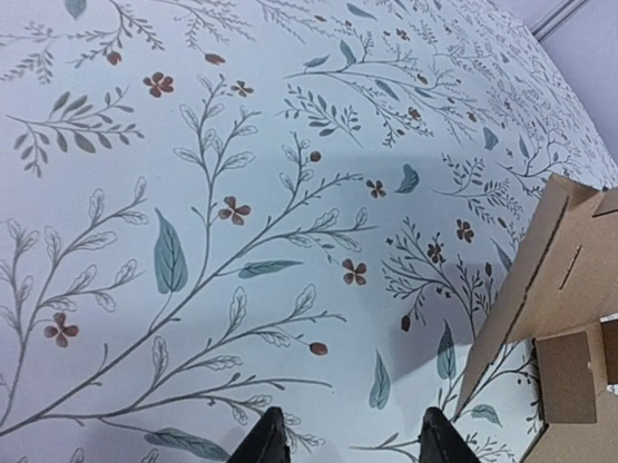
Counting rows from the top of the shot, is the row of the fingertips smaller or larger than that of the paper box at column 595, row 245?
larger
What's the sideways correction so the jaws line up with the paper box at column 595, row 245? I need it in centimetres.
12.4 right
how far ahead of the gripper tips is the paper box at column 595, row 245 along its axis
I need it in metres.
0.089
